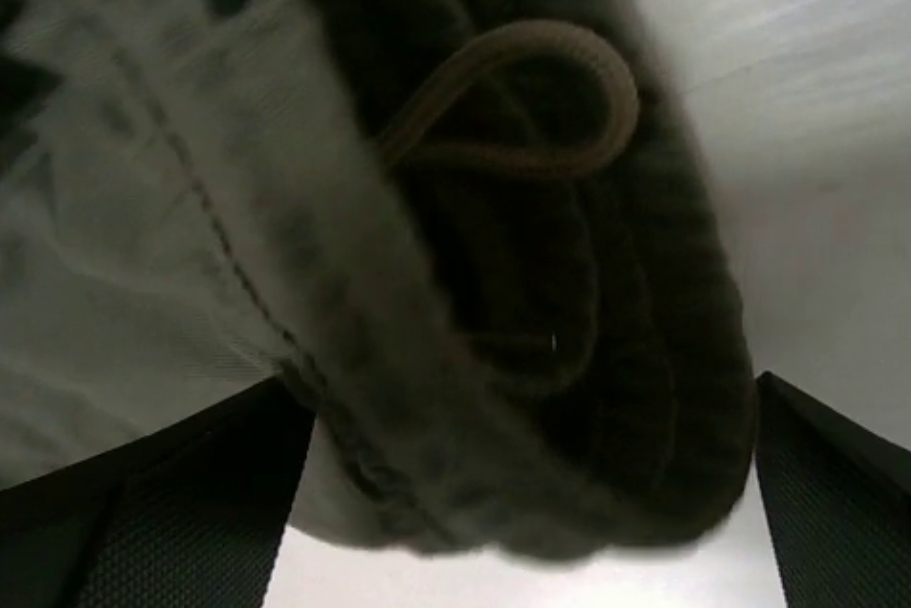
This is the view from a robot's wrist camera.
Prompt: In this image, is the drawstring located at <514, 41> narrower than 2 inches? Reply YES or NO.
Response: YES

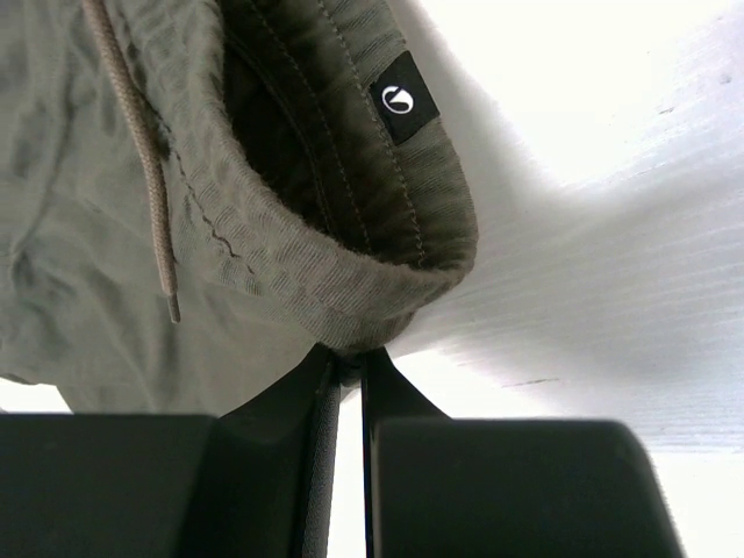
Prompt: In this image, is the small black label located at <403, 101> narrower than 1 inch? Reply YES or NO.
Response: YES

